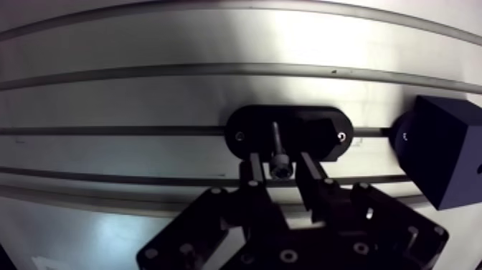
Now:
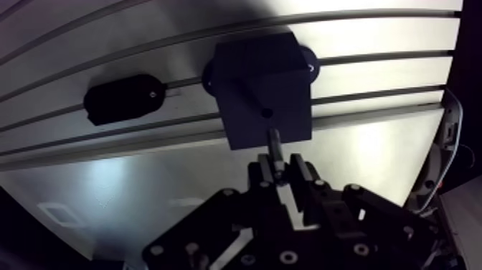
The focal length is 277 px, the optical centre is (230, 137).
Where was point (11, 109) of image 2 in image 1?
[63, 101]
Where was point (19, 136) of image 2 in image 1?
[53, 151]
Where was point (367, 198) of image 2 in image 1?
on the gripper
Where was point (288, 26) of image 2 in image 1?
[466, 94]
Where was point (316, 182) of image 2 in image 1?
on the gripper
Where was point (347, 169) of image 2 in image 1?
[448, 247]
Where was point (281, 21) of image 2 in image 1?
[462, 88]
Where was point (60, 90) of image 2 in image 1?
[185, 93]
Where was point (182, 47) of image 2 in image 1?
[390, 87]
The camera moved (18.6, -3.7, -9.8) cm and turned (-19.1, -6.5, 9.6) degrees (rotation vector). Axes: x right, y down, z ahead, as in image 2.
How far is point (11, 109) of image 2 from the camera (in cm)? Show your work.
Match in image 1: (63, 101)
Lens distortion: too large to triangulate
Depth by eye ≈ 30.7 cm
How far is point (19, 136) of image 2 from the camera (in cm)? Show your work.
Match in image 1: (53, 151)
Lens distortion: too large to triangulate
Depth by eye ≈ 34.5 cm
